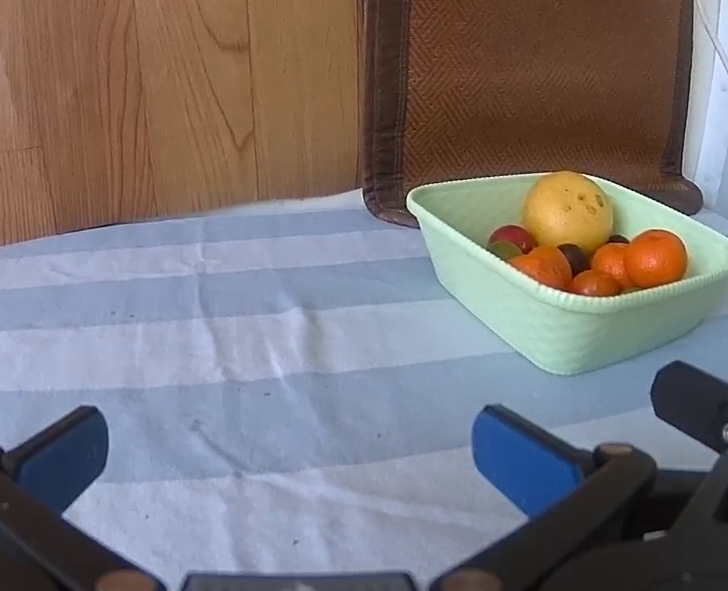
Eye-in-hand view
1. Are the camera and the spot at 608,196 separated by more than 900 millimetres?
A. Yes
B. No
B
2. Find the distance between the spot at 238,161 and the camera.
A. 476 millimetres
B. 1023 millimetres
A
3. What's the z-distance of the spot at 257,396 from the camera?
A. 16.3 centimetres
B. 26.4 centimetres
B
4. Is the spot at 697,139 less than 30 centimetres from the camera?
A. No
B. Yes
A
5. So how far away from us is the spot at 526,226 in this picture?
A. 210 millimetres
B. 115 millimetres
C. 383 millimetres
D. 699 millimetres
C
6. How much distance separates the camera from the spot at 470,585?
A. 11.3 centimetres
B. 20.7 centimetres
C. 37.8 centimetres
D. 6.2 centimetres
D
